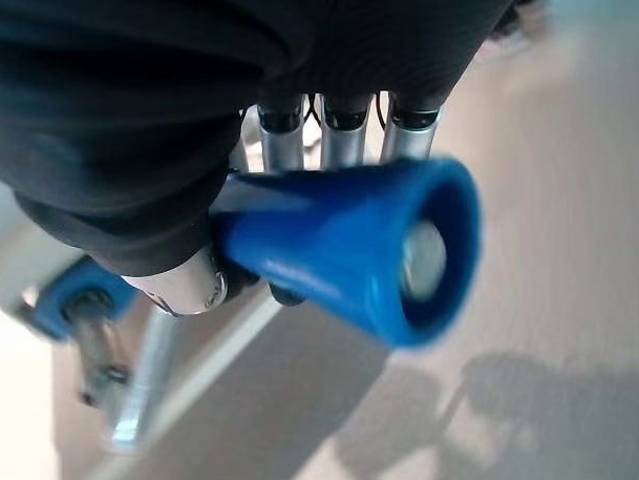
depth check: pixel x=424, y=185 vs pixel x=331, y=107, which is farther Pixel x=331, y=107 is further away.
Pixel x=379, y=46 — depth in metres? The depth is 0.081 m.
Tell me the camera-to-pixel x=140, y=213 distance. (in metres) The depth is 0.077 m.
